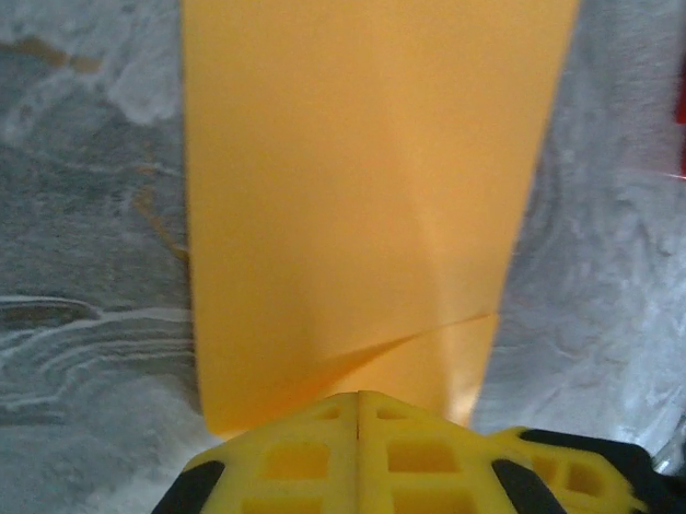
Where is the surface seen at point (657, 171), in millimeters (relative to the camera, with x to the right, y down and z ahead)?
(148, -40, 198)

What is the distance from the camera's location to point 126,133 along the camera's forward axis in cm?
6.2

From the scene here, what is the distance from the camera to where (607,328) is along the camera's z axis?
232 mm

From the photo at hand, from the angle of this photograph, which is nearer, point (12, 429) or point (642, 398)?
point (12, 429)

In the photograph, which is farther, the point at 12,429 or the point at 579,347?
the point at 579,347

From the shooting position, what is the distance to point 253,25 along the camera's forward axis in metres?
0.067

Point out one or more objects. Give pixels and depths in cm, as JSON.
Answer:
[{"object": "paper", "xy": [365, 189], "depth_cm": 9.3}]

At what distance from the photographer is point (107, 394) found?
74 mm

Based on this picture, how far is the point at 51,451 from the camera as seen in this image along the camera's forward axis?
71 millimetres

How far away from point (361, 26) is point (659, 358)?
1.273 feet

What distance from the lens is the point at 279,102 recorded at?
0.075 meters

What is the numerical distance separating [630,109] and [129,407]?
189 millimetres

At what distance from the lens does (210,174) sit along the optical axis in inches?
2.82

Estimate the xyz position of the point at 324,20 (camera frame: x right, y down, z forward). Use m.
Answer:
(-0.003, -0.041, 0.074)

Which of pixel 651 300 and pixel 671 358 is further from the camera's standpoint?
pixel 671 358

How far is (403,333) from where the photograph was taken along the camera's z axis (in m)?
0.119

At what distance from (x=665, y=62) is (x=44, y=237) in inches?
8.31

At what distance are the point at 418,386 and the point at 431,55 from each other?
0.308 ft
